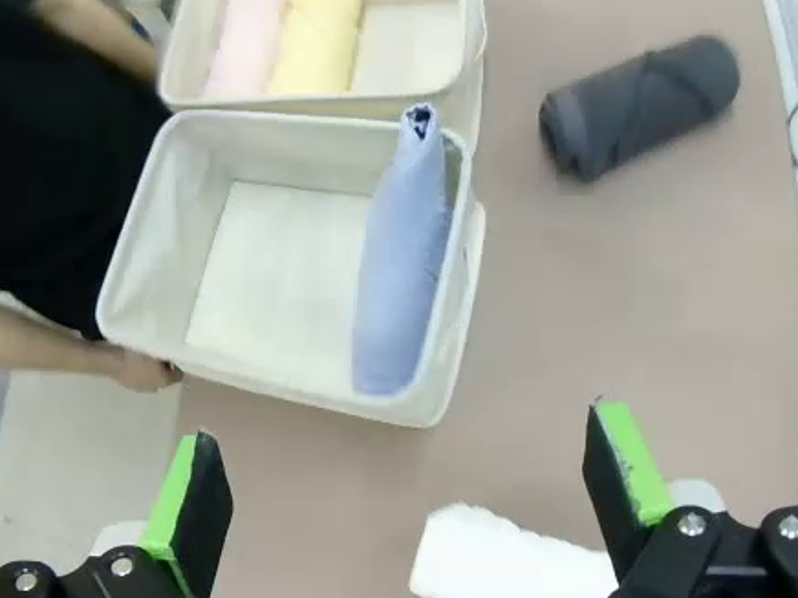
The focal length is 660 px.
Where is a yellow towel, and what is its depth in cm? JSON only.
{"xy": [323, 24], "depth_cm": 65.5}
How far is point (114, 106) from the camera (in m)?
0.708
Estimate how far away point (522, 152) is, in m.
0.631
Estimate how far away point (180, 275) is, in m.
0.629
